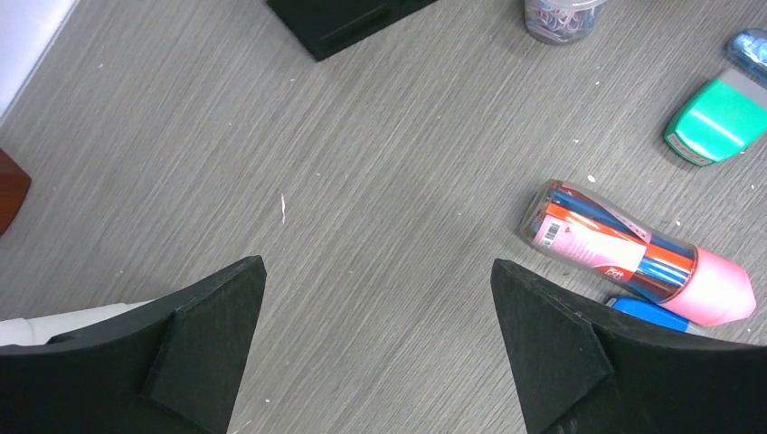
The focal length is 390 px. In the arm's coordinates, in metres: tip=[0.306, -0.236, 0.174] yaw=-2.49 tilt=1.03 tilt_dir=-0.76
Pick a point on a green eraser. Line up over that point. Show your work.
Green eraser: pixel (717, 124)
Where the gripper would land: (430, 268)
Gap right in the image ~ 0.187 m
Gap up in the image ~ 0.090 m
Image right, in the arm's axes = (cos(yaw), sin(yaw)) = (cos(-2.49), sin(-2.49)) = (-0.795, -0.606)
Image up, in the arm's axes = (-sin(yaw), cos(yaw)) = (0.606, -0.795)
Move = gap right * image right + gap up * image up = 0.187 * (-0.795, -0.606) + 0.090 * (0.606, -0.795) = (-0.094, -0.185) m
New position = tip + move = (0.306, -0.236) + (-0.094, -0.185) = (0.212, -0.421) m
Distance to move = sqrt((-0.094)**2 + (-0.185)**2) = 0.208 m
Already lined up (within 0.02 m)? 0.208 >= 0.02, so no
